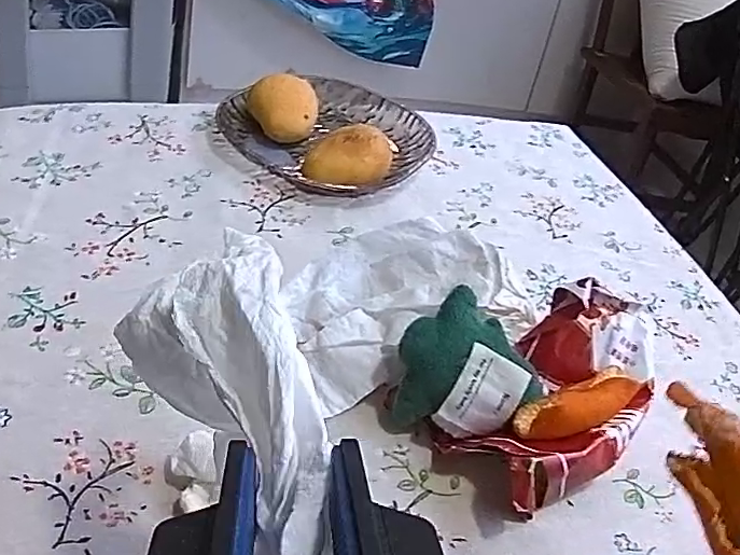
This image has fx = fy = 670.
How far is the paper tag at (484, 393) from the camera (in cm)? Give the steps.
Actual size ~ 3.8 cm
Opposite edges: (460, 434), (506, 358)
Size in the image = sqrt((506 - 460)**2 + (434 - 358)**2) = 89 px
Depth = focal length * actual size / size in the image = 670 * 3.8 / 89 = 28.6 cm
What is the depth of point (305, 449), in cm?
11.9
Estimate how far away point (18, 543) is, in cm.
21.7
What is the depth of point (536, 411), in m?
0.259
